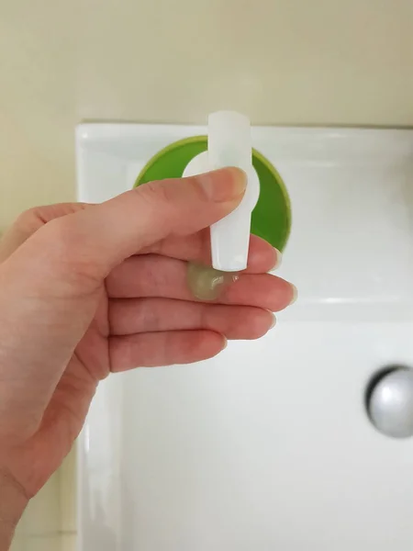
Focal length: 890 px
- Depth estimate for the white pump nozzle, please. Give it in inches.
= 11.6
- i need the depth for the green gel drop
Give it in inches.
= 13.8
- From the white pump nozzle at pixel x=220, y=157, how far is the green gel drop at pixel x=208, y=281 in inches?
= 2.7
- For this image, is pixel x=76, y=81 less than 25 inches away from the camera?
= yep
